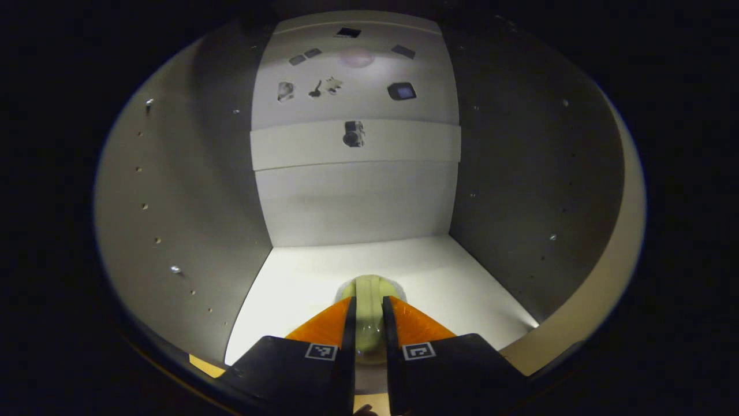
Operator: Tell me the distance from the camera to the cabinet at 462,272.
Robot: It's about 24.8 cm away.
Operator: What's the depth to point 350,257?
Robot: Around 30.4 cm.
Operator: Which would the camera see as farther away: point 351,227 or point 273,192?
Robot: Point 351,227, it's more distant.
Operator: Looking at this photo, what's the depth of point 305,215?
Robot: Looks like 31.0 cm.
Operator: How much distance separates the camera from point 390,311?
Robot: Around 10.6 cm.
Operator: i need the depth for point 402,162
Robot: Close to 29.5 cm.
